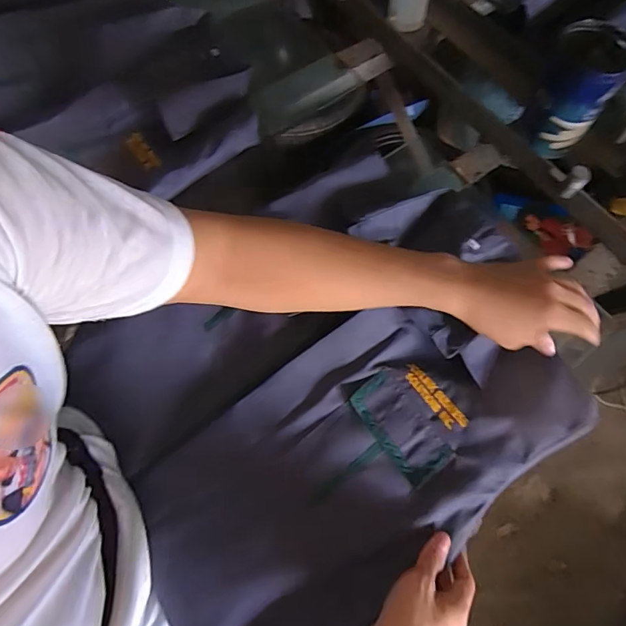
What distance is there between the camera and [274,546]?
19.85 inches

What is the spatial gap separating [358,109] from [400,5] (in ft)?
2.099

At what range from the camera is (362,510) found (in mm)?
500

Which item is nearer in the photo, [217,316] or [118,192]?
[118,192]

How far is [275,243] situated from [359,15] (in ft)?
2.205

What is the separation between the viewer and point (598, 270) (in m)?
0.601

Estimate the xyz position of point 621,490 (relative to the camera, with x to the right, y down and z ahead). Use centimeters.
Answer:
(95.3, 53.4, 132.4)

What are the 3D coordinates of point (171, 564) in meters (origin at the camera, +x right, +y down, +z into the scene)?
(-0.141, 0.255, 0.514)

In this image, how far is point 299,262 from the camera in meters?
0.382

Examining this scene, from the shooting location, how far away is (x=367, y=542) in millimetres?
491

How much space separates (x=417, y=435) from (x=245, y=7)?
0.869m

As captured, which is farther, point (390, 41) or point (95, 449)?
point (390, 41)

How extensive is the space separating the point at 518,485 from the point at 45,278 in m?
1.449

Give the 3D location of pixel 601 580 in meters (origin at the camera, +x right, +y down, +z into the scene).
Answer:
(0.819, 0.740, 1.253)

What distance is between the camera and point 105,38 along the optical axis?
72.2 centimetres

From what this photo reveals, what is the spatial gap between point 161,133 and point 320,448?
19.74 inches

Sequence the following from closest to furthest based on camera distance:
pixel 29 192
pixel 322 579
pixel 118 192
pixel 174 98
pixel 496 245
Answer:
pixel 29 192 → pixel 118 192 → pixel 322 579 → pixel 496 245 → pixel 174 98

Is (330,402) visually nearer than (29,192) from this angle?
No

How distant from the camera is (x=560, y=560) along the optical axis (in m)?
1.278

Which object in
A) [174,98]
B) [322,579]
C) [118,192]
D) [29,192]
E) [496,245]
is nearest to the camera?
[29,192]

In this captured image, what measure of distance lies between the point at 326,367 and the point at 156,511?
23.5 cm

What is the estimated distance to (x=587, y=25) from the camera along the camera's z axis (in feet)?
1.736

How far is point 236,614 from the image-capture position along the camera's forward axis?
48.7 centimetres
